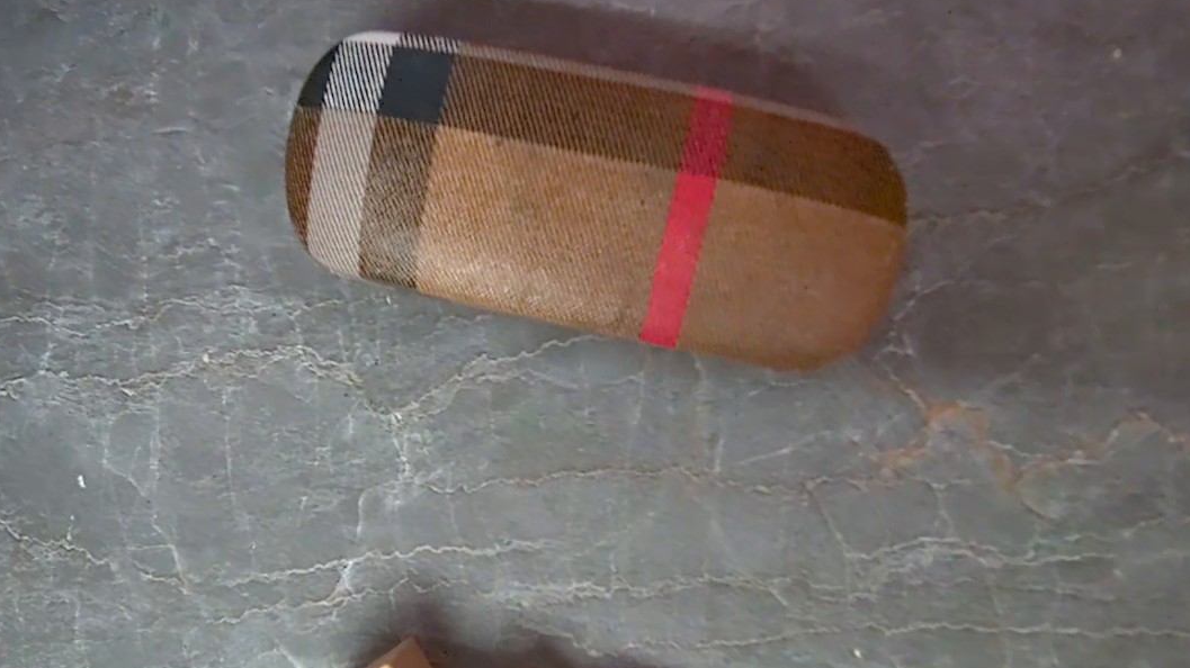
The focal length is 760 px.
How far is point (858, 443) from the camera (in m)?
0.214
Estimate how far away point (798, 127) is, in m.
0.181
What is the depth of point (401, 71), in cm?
19.3
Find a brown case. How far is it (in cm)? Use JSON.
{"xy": [573, 195], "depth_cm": 18.7}
